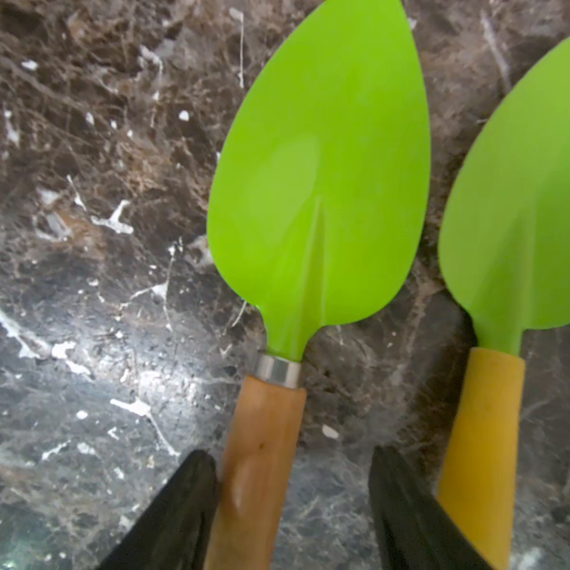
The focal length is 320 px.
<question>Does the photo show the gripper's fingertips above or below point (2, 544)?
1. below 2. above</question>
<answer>2. above</answer>
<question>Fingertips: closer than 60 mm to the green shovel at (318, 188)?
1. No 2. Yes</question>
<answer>1. No</answer>
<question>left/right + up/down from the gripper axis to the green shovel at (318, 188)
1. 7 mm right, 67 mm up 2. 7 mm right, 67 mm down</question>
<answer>1. 7 mm right, 67 mm up</answer>
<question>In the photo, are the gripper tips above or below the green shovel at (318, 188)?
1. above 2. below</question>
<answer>2. below</answer>
